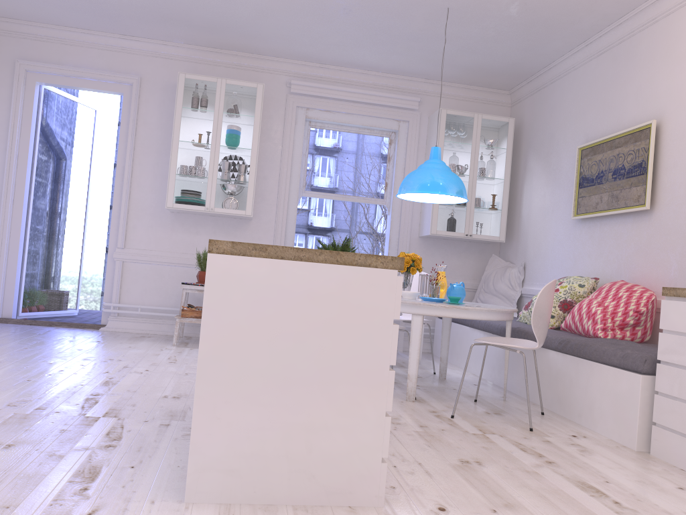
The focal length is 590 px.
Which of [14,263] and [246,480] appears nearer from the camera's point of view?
[246,480]

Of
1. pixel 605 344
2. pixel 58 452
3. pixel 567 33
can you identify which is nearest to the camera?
pixel 58 452

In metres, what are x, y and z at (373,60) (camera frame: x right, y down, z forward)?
(0.31, -1.99, 6.00)

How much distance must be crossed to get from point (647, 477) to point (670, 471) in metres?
0.21

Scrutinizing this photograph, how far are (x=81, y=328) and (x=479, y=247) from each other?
4221 mm

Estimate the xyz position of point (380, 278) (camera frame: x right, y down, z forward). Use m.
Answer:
(0.13, 0.07, 2.00)

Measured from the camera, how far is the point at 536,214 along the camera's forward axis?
230 inches

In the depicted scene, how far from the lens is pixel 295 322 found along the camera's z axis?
1955mm

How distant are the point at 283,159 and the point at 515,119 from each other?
258cm

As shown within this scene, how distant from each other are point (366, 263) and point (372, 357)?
316 millimetres

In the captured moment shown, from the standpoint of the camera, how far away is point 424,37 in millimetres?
5325

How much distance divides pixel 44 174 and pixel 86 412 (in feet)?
13.7

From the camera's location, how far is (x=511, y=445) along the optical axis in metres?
2.92

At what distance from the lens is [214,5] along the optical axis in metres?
5.04

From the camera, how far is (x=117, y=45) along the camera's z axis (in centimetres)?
595

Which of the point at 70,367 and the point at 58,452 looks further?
the point at 70,367

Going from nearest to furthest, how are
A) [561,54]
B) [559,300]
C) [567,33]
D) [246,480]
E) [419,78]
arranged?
[246,480], [559,300], [567,33], [561,54], [419,78]

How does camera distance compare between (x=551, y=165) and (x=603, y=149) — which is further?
(x=551, y=165)

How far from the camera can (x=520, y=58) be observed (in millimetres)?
5594

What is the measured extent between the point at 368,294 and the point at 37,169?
5317 millimetres

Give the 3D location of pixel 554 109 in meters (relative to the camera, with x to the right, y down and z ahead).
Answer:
(2.02, -1.41, 5.68)

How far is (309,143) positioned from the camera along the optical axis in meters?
6.41

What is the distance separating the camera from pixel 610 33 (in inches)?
190
